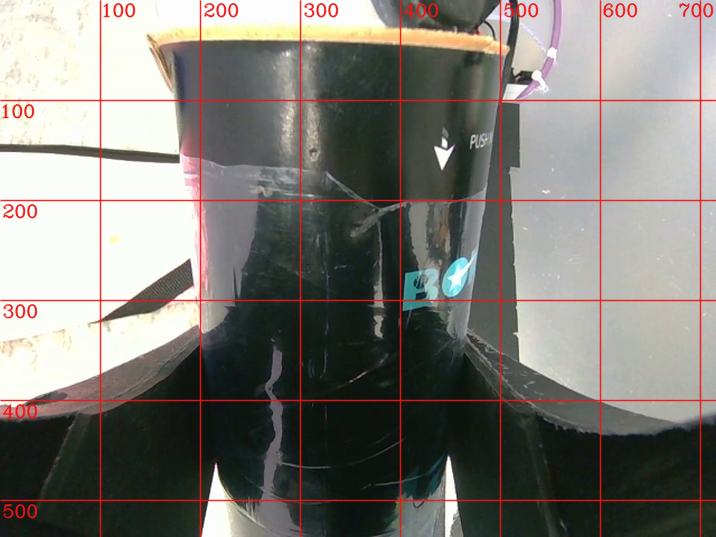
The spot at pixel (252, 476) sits 0.10 m from the camera.
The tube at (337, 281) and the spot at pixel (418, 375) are 0.03 m apart.
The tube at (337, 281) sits 0.07 m from the camera.
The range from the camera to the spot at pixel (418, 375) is 0.09 m.
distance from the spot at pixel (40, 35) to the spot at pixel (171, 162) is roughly 0.24 m
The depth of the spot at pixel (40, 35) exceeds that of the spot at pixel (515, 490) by 0.36 m.
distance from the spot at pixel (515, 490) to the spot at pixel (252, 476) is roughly 0.06 m
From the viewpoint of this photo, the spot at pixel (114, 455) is 0.07 m away.
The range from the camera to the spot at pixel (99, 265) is 0.33 m.
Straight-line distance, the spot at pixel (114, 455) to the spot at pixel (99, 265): 0.31 m.
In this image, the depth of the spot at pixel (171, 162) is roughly 0.36 m.
